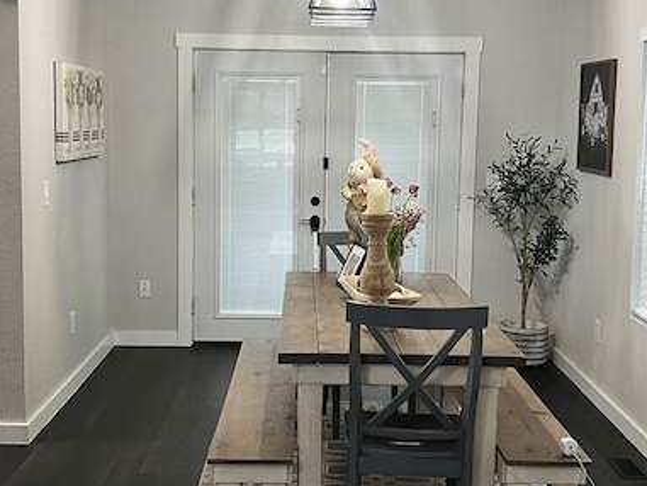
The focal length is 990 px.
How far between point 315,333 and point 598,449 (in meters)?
1.81

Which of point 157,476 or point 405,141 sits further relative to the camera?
point 405,141

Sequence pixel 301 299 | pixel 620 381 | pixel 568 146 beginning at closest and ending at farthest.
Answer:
1. pixel 301 299
2. pixel 620 381
3. pixel 568 146

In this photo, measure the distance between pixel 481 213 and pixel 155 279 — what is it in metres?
2.12

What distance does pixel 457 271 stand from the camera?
6.37m

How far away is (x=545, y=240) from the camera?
582cm

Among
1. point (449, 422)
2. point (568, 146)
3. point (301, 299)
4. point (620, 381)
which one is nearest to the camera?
point (449, 422)

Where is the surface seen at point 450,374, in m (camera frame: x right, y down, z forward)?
(0.42, 0.44, 3.31)

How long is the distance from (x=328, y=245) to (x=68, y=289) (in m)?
1.41

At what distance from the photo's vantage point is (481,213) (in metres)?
6.30

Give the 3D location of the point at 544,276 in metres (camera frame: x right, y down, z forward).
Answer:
(1.38, 0.21, 6.23)

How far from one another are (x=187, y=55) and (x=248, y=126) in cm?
58

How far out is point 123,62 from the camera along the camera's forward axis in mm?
6143

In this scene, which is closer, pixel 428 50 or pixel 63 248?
pixel 63 248

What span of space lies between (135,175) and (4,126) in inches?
76.0

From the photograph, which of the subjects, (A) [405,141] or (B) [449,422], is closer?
(B) [449,422]

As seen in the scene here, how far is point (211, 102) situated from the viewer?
6.21m

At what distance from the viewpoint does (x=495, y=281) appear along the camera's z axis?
6379 millimetres

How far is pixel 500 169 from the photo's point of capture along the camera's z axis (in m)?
6.10

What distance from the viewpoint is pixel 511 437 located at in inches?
138

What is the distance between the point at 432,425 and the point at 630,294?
67.6 inches

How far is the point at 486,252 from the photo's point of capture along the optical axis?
6348mm

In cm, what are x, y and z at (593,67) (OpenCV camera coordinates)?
(146, -95, 538)
